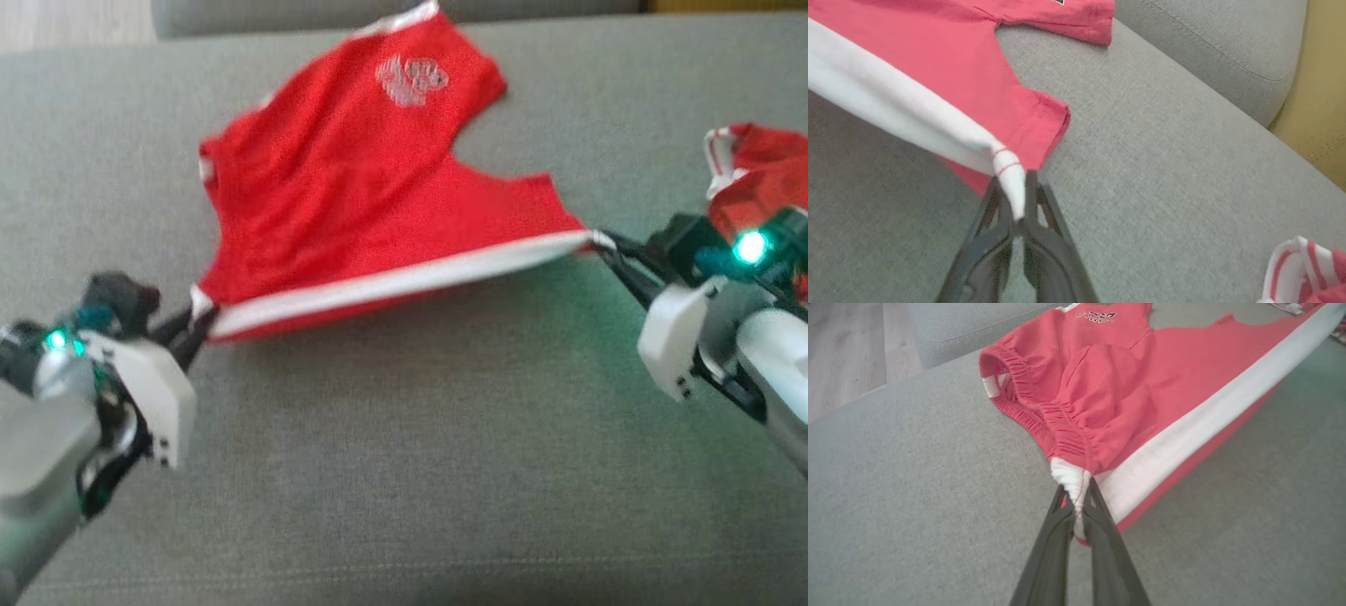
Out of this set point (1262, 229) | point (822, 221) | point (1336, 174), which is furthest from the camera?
point (1336, 174)

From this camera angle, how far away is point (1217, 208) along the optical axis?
0.242 metres

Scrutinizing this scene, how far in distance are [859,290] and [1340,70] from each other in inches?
23.81

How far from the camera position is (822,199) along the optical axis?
141 mm

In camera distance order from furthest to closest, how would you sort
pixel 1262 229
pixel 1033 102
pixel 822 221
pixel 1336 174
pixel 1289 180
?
pixel 1336 174 → pixel 1289 180 → pixel 1262 229 → pixel 1033 102 → pixel 822 221

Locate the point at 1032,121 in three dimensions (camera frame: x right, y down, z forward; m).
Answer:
(-0.025, -0.017, 0.202)

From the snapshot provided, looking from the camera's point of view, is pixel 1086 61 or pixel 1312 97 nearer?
pixel 1086 61

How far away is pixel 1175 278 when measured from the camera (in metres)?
0.196

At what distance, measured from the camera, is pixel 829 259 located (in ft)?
0.429

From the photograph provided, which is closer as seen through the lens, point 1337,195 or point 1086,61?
point 1086,61

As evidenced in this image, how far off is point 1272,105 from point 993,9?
1.355ft

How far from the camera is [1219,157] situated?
0.279 meters

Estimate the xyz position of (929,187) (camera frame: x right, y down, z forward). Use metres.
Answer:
(-0.071, 0.017, 0.164)

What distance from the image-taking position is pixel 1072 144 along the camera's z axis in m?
0.219

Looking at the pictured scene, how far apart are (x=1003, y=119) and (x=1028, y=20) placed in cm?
11.0

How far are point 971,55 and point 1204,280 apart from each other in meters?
0.180

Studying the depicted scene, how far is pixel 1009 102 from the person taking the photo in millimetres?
199

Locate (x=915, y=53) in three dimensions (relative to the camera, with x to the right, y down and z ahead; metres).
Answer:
(-0.089, -0.054, 0.189)

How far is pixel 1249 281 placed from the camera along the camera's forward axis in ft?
0.715

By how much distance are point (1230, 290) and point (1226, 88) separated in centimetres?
35.0

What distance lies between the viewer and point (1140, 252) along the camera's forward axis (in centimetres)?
19.5

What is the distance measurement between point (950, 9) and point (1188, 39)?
0.351m

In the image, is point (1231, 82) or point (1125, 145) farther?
point (1231, 82)
